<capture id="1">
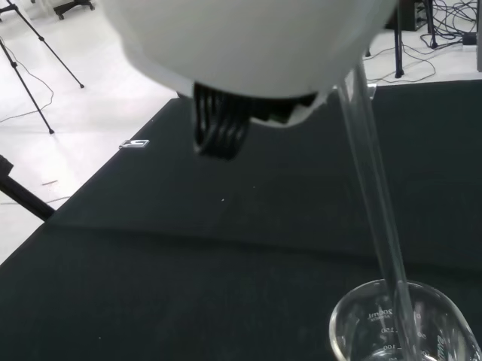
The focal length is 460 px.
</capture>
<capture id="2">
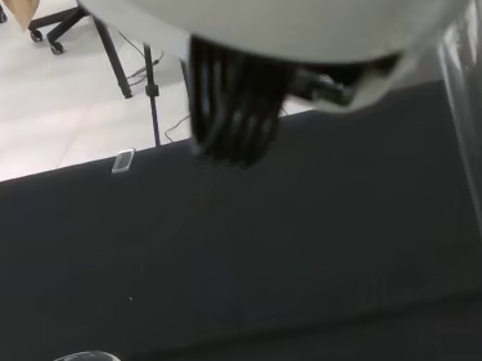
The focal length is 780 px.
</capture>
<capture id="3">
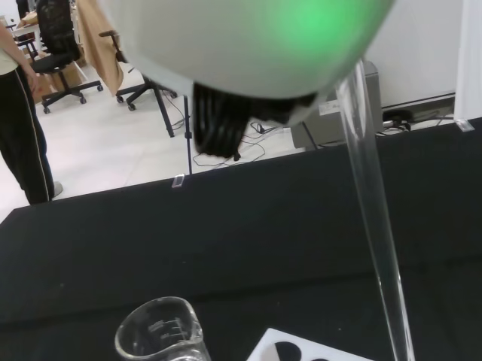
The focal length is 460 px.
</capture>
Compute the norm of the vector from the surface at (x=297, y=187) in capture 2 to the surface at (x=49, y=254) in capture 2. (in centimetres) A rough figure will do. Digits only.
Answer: 23
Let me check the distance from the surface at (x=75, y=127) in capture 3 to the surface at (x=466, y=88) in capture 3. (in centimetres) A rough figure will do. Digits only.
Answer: 327
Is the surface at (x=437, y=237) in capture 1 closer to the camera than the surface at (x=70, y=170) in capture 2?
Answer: yep
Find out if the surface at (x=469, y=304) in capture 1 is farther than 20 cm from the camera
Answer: yep
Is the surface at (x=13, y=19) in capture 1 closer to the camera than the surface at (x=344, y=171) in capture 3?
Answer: nope
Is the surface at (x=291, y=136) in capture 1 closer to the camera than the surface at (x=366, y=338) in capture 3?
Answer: nope
